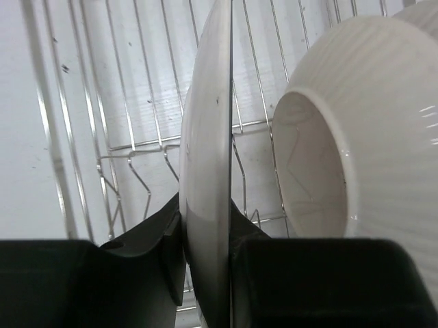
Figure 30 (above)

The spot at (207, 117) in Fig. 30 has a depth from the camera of 0.08 m.
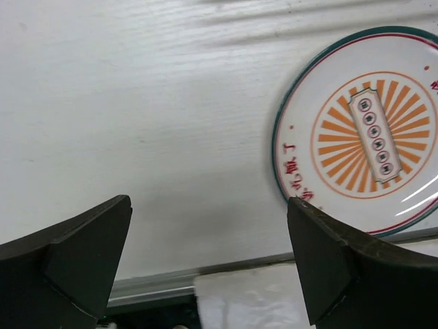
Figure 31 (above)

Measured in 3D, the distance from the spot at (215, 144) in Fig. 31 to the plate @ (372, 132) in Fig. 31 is 0.14 m.
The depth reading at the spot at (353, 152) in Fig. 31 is 0.25 m.
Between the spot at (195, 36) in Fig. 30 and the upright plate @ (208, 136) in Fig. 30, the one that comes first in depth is the upright plate @ (208, 136) in Fig. 30.
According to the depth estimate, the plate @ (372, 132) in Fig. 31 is 0.25 m from the camera.
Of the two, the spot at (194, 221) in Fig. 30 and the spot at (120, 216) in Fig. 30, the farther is the spot at (120, 216) in Fig. 30.
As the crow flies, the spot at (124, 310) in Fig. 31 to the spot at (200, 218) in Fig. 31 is 0.13 m.
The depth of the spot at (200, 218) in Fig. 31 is 0.27 m.
